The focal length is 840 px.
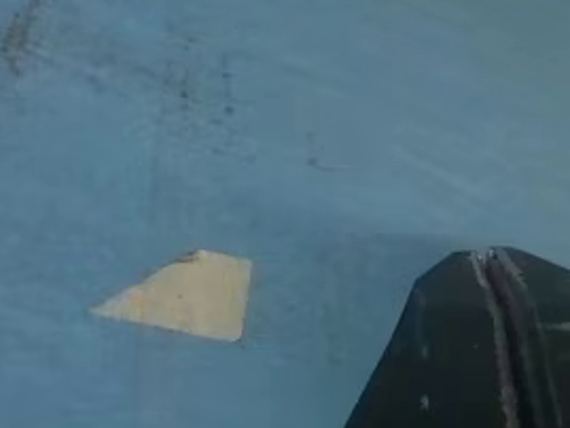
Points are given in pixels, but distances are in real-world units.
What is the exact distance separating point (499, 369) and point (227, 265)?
13.5 centimetres

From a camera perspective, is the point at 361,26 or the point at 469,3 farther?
the point at 469,3

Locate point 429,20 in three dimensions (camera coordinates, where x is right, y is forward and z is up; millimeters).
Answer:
(64, 360, 85)

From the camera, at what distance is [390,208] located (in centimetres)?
24.4

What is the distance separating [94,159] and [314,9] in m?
0.141

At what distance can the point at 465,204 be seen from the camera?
0.259 m

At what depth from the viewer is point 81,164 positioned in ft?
0.694

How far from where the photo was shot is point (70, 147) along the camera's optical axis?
0.705ft

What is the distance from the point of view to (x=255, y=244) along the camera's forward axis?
21.1cm

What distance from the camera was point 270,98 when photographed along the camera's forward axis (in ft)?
0.871

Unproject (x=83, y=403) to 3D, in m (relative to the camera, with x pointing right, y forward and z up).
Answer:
(-0.037, 0.161, -0.035)

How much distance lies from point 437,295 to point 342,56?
23.1cm

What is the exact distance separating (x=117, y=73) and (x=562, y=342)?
0.195 metres

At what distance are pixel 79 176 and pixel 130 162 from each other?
15 millimetres

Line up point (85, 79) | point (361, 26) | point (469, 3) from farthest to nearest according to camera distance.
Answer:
point (469, 3) > point (361, 26) > point (85, 79)

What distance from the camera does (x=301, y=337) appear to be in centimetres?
19.3

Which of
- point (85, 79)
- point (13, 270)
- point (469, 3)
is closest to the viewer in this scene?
point (13, 270)

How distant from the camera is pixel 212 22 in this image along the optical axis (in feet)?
0.943

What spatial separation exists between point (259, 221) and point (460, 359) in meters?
0.148

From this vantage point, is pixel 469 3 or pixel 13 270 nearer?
pixel 13 270

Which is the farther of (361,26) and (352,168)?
(361,26)

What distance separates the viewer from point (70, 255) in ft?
0.618

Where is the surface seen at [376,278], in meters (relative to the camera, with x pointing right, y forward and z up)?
(0.024, 0.217, -0.017)
